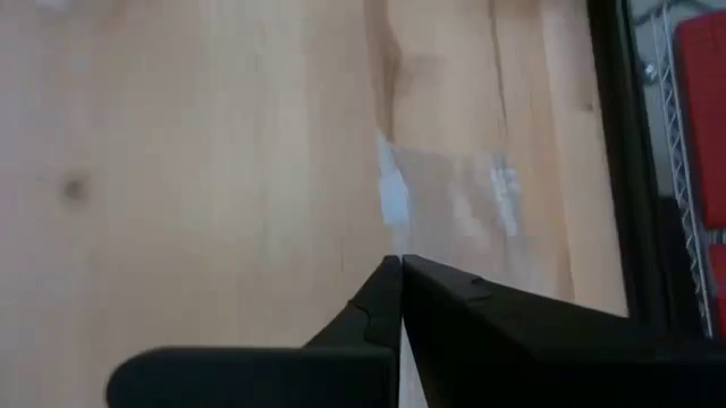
the surface at [488, 125] depth from viewpoint ... 224 millimeters.
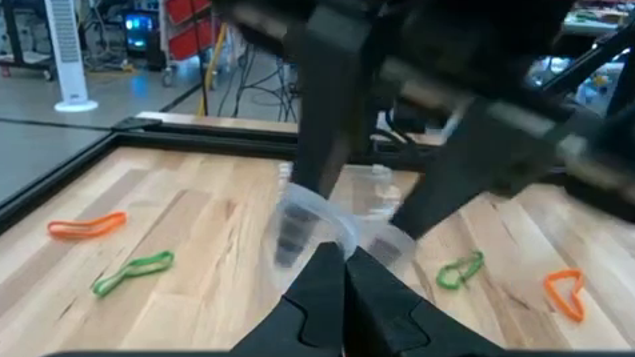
the surface at [38, 195] depth from viewpoint ... 486 millimeters.
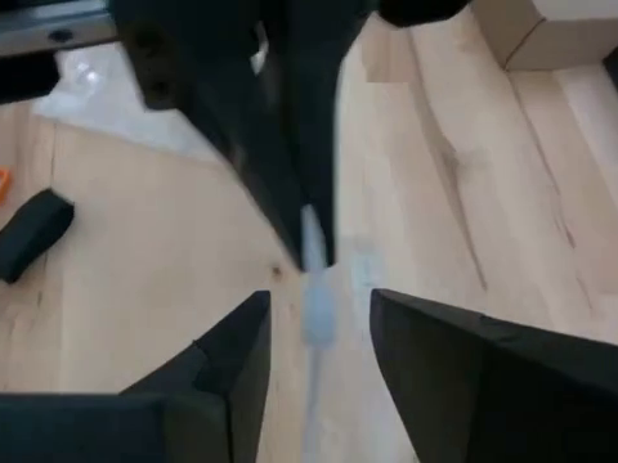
the surface at [177, 315] depth from viewpoint ... 244 millimeters.
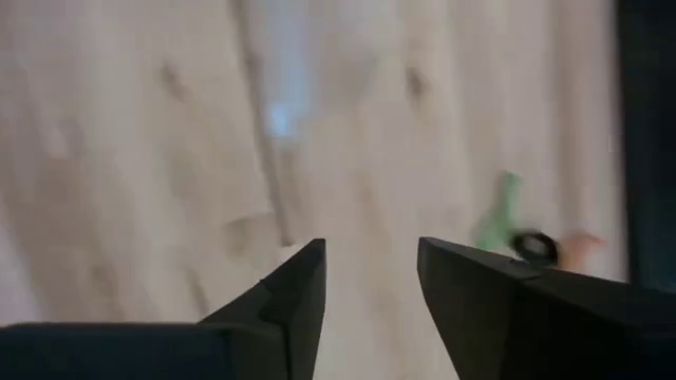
the surface at [223, 121] depth from viewpoint ... 253 millimeters.
